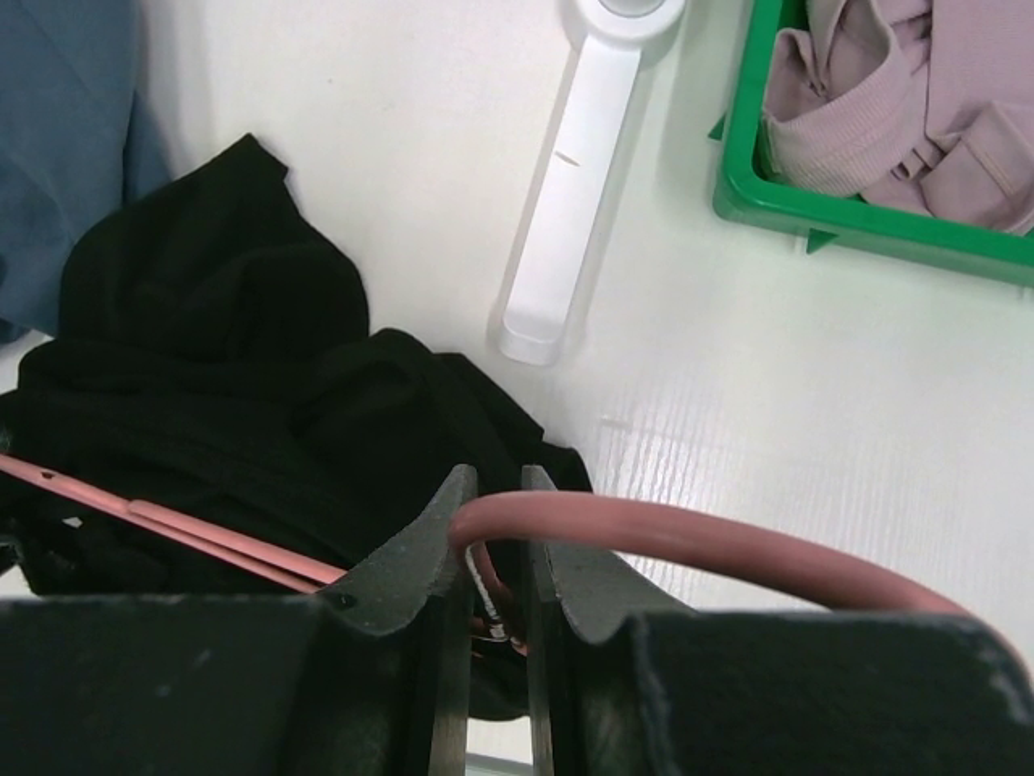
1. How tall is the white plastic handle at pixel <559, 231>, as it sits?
2.7cm
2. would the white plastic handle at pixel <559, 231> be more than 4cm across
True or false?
false
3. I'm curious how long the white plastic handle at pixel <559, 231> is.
16.1cm
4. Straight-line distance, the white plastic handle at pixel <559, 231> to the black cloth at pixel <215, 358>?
16.6cm
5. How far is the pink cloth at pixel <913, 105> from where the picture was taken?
26.9cm
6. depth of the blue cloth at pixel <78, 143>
26.9cm
